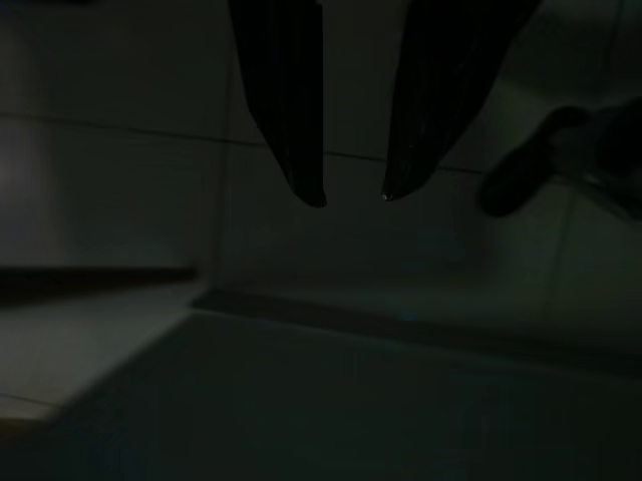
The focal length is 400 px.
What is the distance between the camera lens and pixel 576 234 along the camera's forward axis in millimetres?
633

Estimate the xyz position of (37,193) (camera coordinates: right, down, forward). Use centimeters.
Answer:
(-60.1, -11.2, 82.9)

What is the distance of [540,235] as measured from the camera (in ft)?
2.110

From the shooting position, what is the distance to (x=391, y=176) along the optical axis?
0.096 m

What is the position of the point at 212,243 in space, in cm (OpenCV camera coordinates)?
(-20.6, -0.7, 74.6)

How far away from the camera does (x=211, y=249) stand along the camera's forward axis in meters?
0.748

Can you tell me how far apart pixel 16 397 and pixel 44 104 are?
641 millimetres

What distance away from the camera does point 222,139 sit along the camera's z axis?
712 mm

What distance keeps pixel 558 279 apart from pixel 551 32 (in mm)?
384

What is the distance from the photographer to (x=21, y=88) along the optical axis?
0.828 m

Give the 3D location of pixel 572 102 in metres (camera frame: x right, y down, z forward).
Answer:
(0.385, -0.222, 0.606)

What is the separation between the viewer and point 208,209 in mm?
738

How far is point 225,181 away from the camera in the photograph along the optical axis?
722 mm

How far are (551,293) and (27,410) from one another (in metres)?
1.098

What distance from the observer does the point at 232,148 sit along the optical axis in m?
0.710
